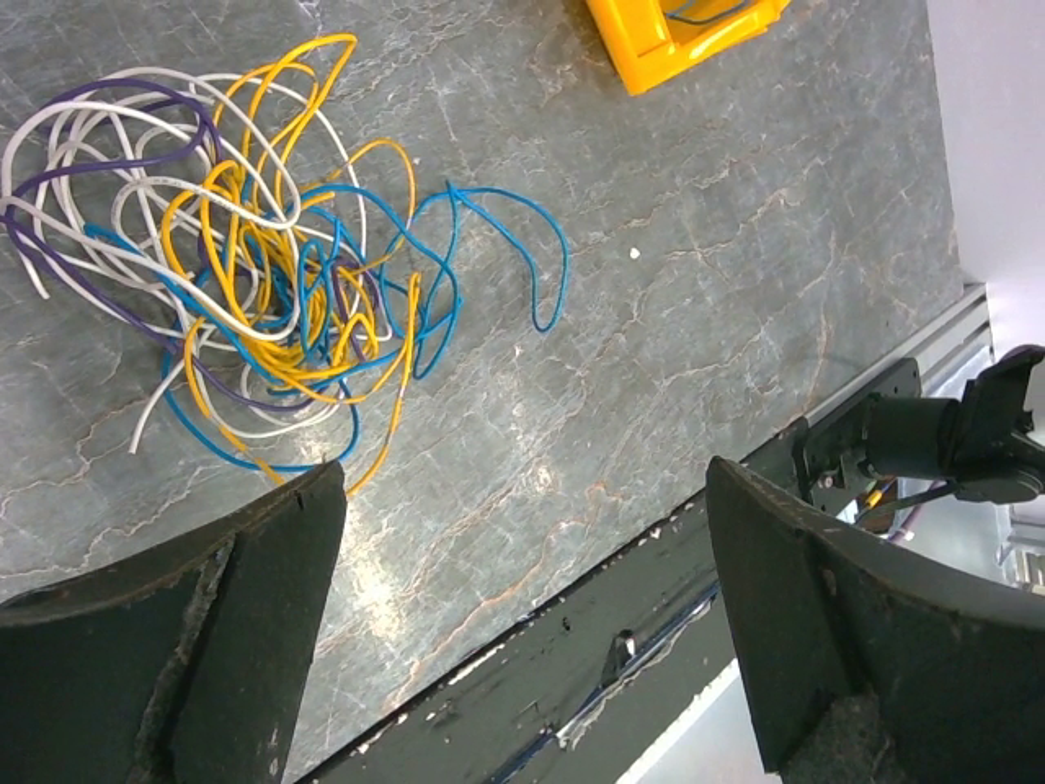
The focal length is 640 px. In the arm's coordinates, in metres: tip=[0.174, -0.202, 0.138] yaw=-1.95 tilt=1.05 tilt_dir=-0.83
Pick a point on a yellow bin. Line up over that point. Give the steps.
Yellow bin: at (655, 40)
Spot straight below the gripper: (328, 451)
Offset right in the picture ~ 0.142 m
Offset up in the picture ~ 0.193 m
Picture right, in the arm's axes = (cos(yaw), sin(yaw)) = (cos(-1.95), sin(-1.95)) = (-0.370, -0.929)
Picture up, in the arm's axes = (-sin(yaw), cos(yaw)) = (0.929, -0.370)
Move = offset right * picture right + offset up * picture up = 0.142 * (-0.370, -0.929) + 0.193 * (0.929, -0.370) = (0.127, -0.203) m
Target = tip + move = (0.174, -0.202) + (0.127, -0.203) = (0.301, -0.405) m
Length of the move = sqrt(0.127**2 + (-0.203)**2) = 0.239 m
Lined up to begin with (within 0.02 m)? 0.239 >= 0.02, so no
